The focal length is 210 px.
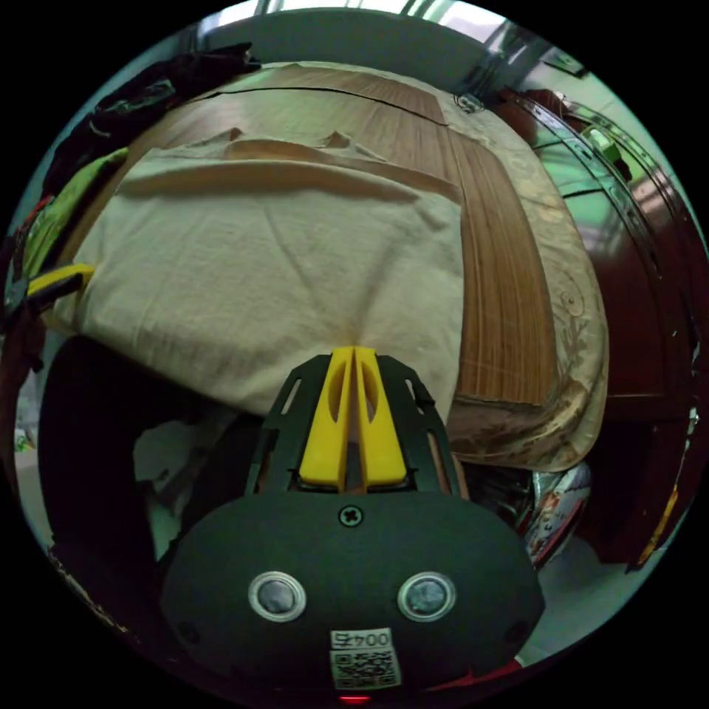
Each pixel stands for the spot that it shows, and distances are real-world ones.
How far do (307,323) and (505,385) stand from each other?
0.223 meters

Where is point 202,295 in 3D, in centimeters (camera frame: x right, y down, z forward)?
(-13.4, -5.7, 14.5)

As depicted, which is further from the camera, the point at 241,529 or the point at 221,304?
the point at 221,304

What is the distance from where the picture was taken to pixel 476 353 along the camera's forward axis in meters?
0.199

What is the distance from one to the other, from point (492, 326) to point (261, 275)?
0.248 meters

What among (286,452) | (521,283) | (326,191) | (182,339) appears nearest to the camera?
(286,452)

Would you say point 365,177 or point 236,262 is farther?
point 365,177

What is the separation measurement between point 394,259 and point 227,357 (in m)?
0.177

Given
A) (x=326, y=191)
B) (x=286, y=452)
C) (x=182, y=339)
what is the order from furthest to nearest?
(x=326, y=191) → (x=182, y=339) → (x=286, y=452)

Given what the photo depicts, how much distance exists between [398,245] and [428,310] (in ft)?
0.250

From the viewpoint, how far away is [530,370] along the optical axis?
0.690 ft

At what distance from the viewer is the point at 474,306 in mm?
208

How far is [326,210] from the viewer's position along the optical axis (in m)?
0.182

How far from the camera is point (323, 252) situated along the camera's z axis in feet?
0.569

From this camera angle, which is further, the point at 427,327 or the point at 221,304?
the point at 427,327

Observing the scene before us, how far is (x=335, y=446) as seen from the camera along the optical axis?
0.068 metres

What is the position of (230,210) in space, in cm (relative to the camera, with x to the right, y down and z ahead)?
(-13.5, -16.0, 16.1)

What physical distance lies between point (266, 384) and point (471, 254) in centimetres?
28.0

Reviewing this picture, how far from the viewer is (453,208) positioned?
0.707 ft

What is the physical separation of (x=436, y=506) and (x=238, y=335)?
0.168m

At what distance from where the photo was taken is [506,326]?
212 millimetres

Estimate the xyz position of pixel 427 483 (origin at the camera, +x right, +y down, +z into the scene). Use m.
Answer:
(0.023, 0.039, 0.056)
